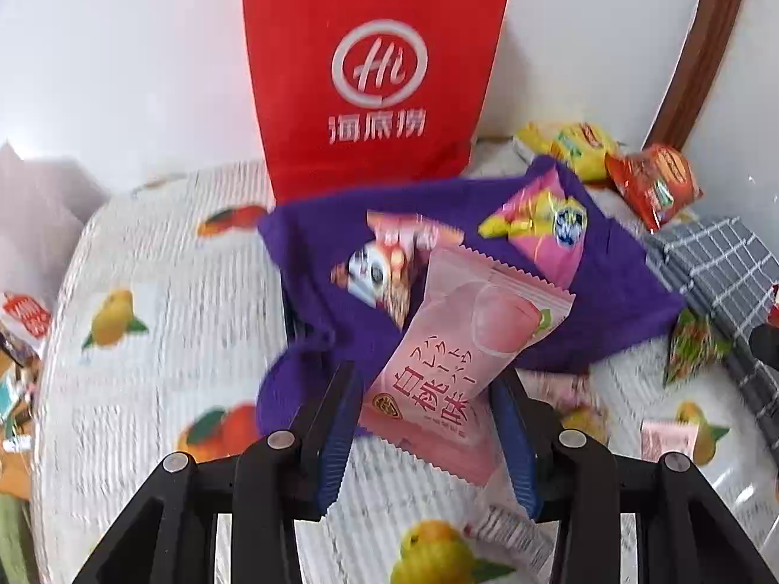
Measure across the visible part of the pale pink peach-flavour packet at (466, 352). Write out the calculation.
Real span ≈ 7.3 cm
Opposite edges: (419, 458), (507, 264)
Apparent span = √((507 - 419)² + (458 - 264)²) = 213 px
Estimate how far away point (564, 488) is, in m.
0.062
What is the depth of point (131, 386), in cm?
21.9
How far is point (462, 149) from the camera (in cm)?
38.9
